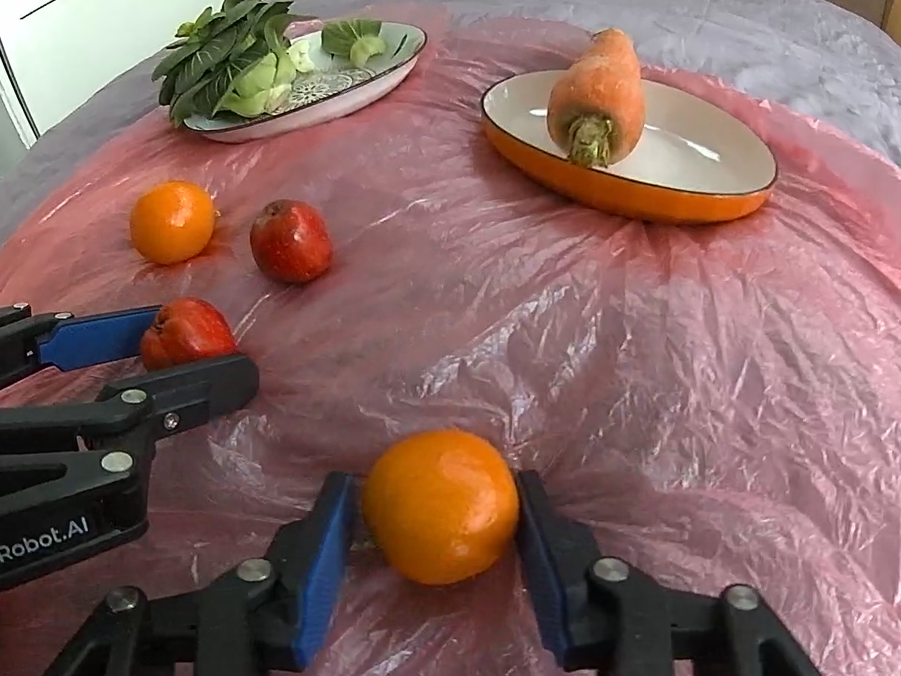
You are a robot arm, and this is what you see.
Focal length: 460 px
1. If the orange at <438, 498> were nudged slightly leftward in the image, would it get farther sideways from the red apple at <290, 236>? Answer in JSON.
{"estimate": "no"}
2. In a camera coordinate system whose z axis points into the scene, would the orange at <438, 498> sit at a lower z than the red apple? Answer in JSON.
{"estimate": "yes"}
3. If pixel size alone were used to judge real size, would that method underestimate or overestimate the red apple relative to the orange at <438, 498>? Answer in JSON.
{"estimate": "underestimate"}
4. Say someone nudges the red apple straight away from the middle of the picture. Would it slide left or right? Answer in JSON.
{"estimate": "left"}
